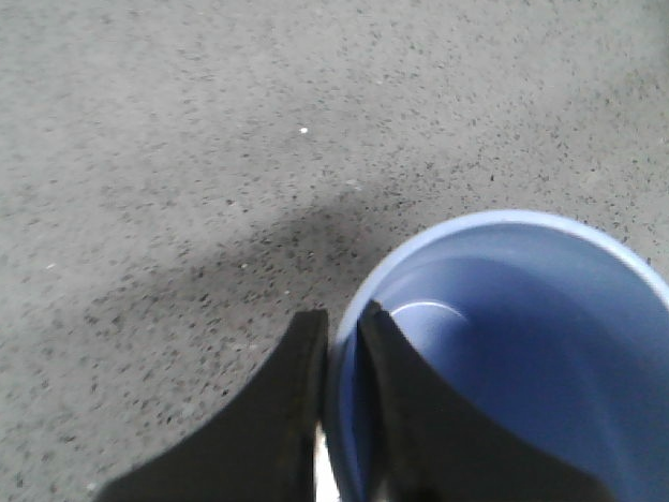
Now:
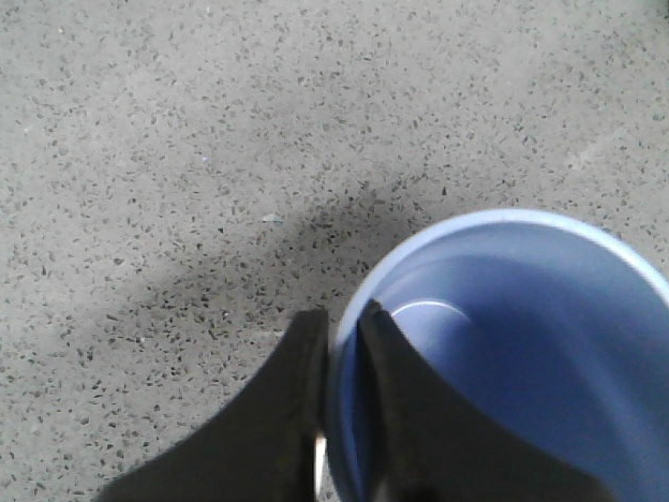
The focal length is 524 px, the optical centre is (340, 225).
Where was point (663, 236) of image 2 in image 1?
[660, 233]
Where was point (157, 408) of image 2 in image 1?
[253, 318]
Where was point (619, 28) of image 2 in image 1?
[639, 68]
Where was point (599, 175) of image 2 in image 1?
[615, 180]
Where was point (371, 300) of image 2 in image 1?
on the gripper
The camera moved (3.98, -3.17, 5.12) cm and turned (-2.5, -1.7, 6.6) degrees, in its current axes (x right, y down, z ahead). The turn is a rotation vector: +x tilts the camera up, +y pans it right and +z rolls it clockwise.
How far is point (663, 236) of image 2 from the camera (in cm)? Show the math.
Match in image 1: (660, 233)
Lens distortion: small
Without the rotation = (660, 233) rotated by (2.5, 1.7, -6.6) degrees = (680, 172)
Disparity in y = 172 − 236 = -64 px
Pixels from centre = 172 − 225 = -53 px
Depth = (focal length × move down − pixels from centre × move ahead) ÷ disparity = (524 × (-3.17) − (-53) × 5.12) ÷ (-64) = (-1661.08 − (-271.36)) ÷ (-64) = -1389.72 ÷ (-64) = 21.7 cm
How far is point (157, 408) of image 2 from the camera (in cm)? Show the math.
Match in image 1: (253, 318)
Lens distortion: small
Without the rotation = (253, 318) rotated by (2.5, 1.7, -6.6) degrees = (279, 303)
Disparity in x = 279 − 157 = 122 px
Pixels from centre = 279 − 340 = -61 px
Depth = (focal length × move right − pixels from centre × move ahead) ÷ disparity = (524 × 3.98 − (-61) × 5.12) ÷ 122 = (2085.52 − (-312.32)) ÷ 122 = 2397.84 ÷ 122 = 19.7 cm
